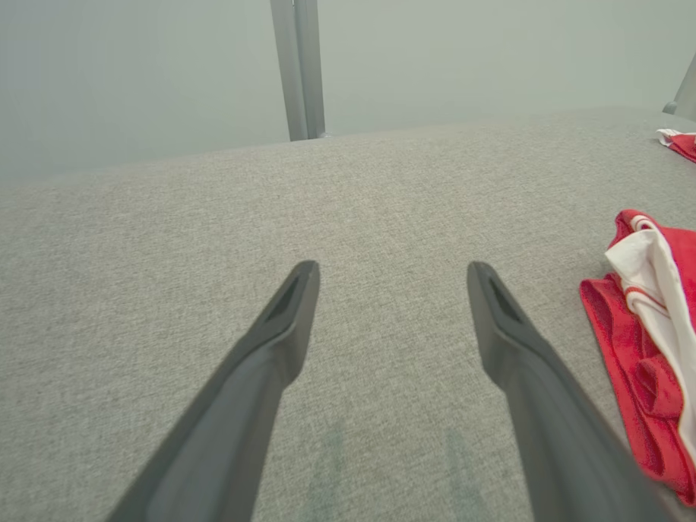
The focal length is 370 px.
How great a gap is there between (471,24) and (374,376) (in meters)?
0.703

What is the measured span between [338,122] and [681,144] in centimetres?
52.3

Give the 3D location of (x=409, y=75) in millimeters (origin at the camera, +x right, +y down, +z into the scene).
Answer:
(115, -342, 669)

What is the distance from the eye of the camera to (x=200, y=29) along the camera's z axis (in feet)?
1.731

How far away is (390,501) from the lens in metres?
0.131

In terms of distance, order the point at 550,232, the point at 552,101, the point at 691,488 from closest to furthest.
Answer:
the point at 691,488 → the point at 550,232 → the point at 552,101

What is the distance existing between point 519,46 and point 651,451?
0.770 m

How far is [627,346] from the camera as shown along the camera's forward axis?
0.164 meters

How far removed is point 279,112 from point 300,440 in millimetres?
608

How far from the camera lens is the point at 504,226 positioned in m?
0.241

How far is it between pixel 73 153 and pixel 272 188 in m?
0.487

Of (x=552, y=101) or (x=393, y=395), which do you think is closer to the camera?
(x=393, y=395)

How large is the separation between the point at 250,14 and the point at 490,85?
1.533 feet

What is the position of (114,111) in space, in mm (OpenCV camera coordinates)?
(-344, -222, 566)

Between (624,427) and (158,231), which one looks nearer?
(624,427)

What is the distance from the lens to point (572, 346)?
0.174 metres

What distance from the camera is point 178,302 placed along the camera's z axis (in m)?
0.197

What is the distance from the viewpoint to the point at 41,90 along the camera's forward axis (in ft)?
1.683

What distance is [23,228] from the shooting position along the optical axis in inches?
9.89

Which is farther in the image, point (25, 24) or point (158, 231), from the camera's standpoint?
point (25, 24)

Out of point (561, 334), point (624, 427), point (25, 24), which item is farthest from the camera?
point (25, 24)

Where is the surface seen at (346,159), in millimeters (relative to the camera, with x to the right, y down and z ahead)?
(0, -84, 309)

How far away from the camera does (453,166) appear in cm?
30.2
